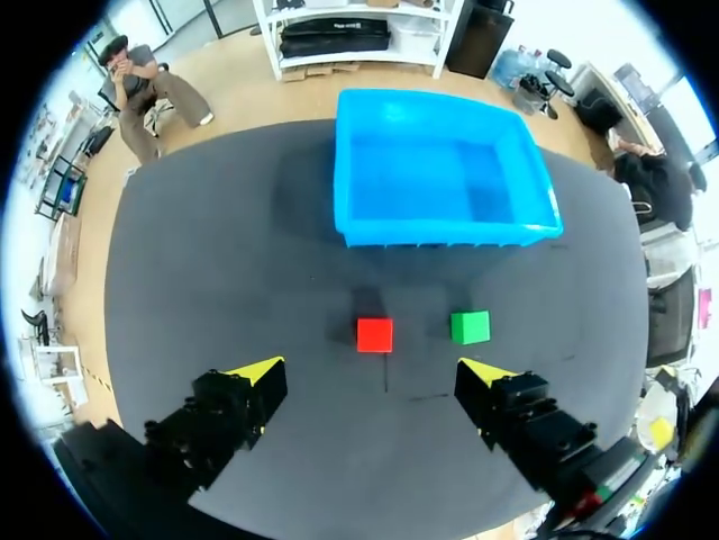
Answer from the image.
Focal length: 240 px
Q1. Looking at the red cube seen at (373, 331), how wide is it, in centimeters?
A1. 3.0 cm

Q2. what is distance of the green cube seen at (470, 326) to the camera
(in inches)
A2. 8.1 in

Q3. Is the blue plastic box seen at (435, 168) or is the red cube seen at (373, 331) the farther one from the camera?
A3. the blue plastic box

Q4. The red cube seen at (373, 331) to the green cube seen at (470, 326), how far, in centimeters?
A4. 9.1 cm

